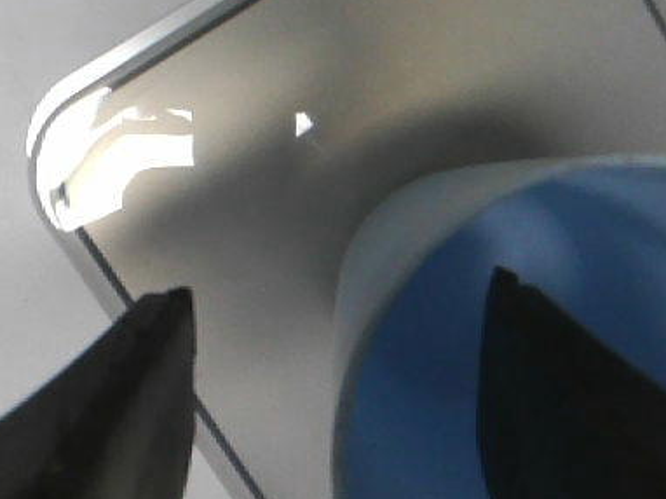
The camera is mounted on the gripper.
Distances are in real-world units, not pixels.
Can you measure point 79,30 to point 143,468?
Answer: ~13.3 cm
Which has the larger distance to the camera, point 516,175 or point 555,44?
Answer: The more distant is point 555,44.
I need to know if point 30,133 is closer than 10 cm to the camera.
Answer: no
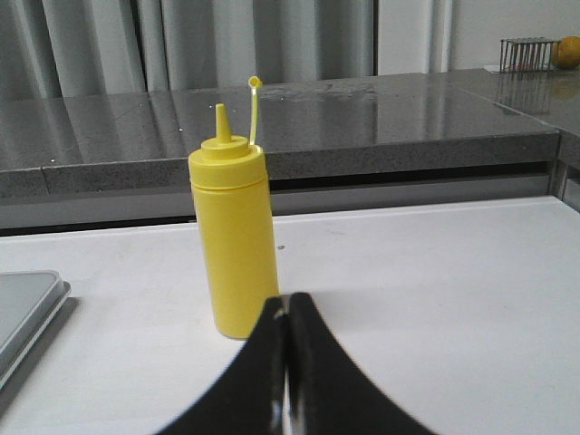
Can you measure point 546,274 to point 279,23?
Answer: ~89.0 cm
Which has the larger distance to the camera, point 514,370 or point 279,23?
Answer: The more distant is point 279,23.
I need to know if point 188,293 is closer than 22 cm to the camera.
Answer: no
